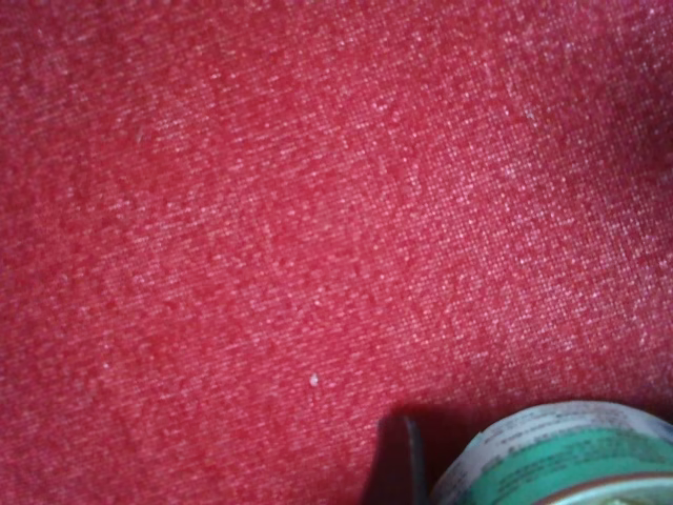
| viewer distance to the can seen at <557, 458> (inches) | 3.9 |
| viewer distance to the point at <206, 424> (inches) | 4.7 |
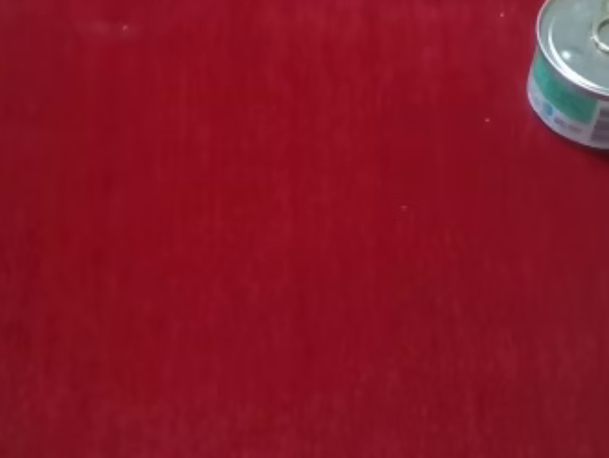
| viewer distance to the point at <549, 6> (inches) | 17.6 |
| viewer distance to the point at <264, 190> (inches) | 17.3 |
